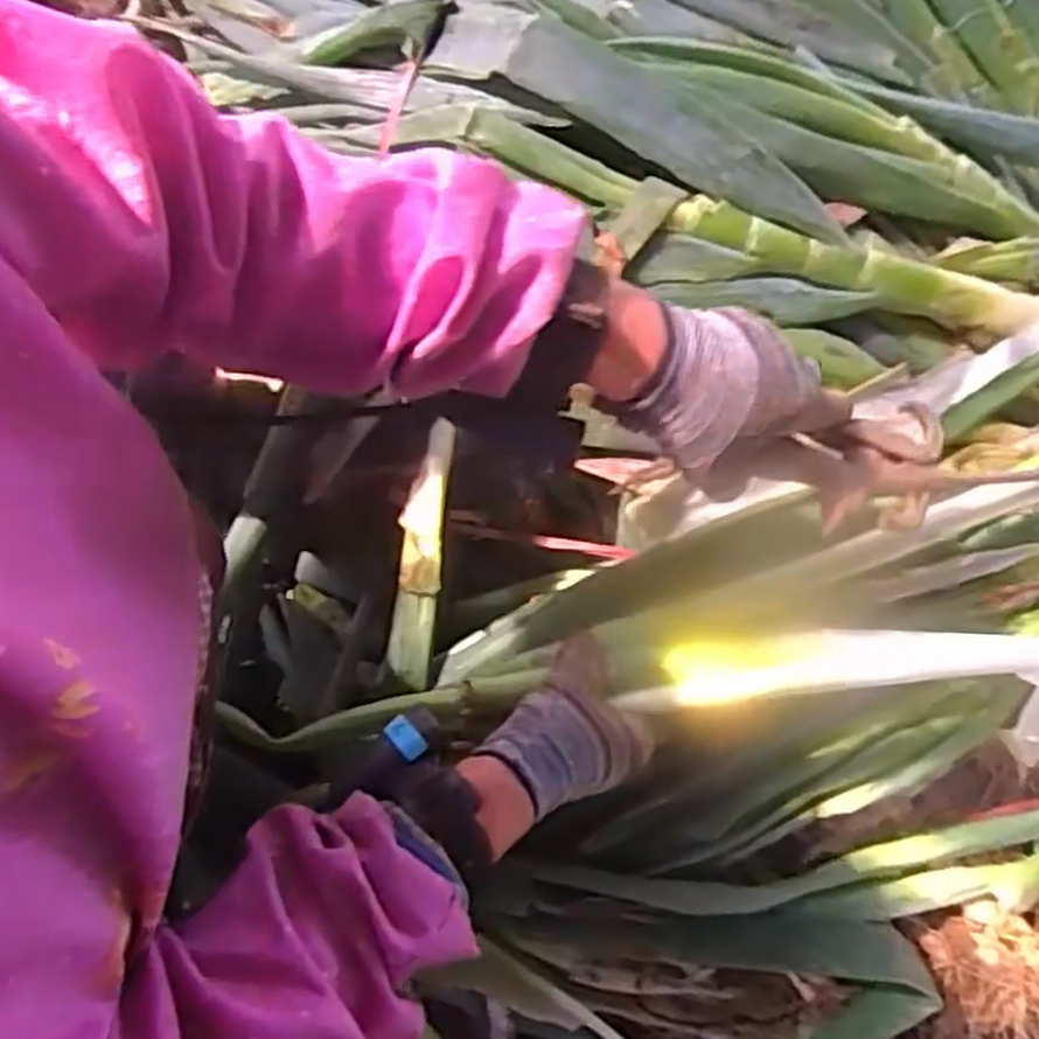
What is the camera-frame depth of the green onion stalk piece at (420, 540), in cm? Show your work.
Edges: (435, 421), (409, 689)
Physical size parallel to the image plane: about 19.3 cm
Size in pixels = sqrt((435 - 409)^2 + (689 - 421)^2) = 269 px
Focal length: about 890 px
Distance from the camera = focal length * physical size / size in pixels = 890 * 19.3 / 269 = 63.9 cm
